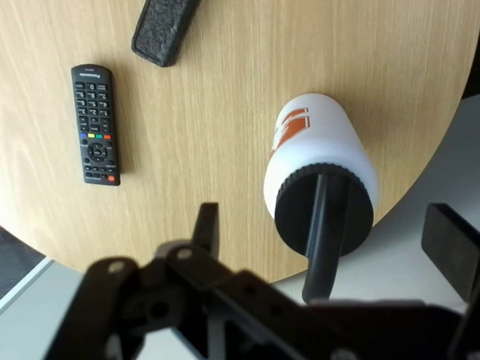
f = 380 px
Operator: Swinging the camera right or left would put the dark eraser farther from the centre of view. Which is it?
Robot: right
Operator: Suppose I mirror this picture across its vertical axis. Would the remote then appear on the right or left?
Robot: right
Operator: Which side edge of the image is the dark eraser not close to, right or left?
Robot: right
